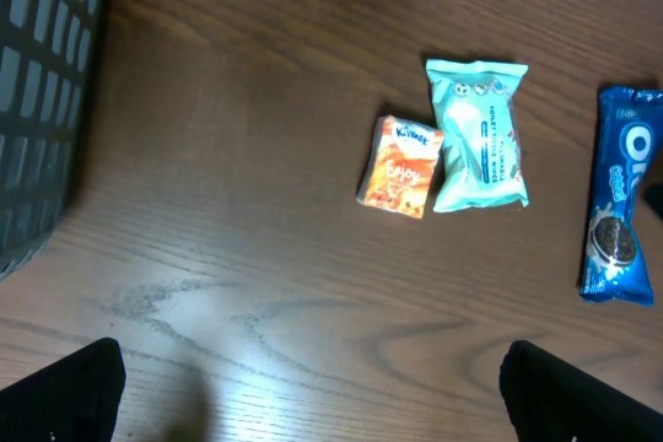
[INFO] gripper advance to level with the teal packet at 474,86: 10.0 in
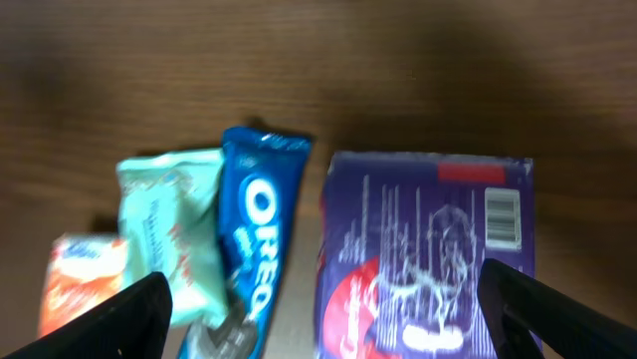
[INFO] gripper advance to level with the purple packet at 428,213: 3.2 in
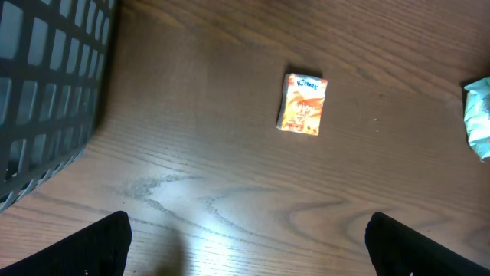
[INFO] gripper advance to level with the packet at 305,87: 9.2 in
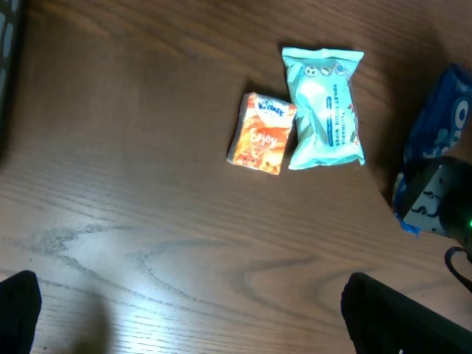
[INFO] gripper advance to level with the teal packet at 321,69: 10.0 in
